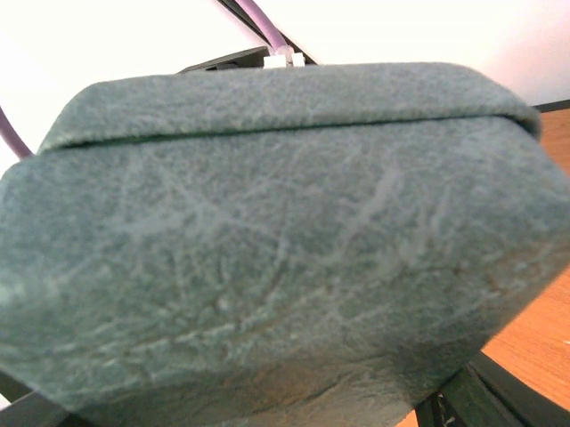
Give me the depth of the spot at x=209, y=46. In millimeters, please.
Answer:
About 747 mm.
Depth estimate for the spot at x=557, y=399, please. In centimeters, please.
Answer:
About 29.2 cm.
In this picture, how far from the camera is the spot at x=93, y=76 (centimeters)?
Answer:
About 66.7 cm.
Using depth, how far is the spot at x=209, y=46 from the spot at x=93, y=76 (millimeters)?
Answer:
About 242 mm.
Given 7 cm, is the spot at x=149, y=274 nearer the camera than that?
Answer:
Yes.
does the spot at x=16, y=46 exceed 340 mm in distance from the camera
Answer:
Yes.
